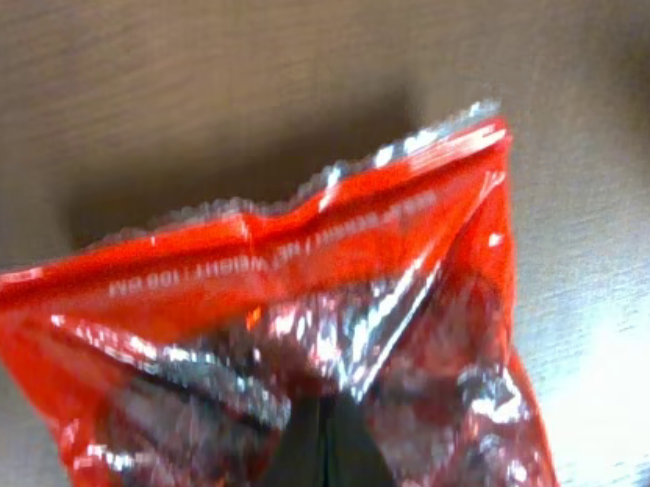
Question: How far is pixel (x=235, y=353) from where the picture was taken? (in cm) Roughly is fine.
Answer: 10

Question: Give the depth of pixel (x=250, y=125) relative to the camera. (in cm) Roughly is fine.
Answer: 12

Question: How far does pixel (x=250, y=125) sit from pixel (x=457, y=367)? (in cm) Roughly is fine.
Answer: 7

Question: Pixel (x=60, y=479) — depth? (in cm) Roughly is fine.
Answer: 12

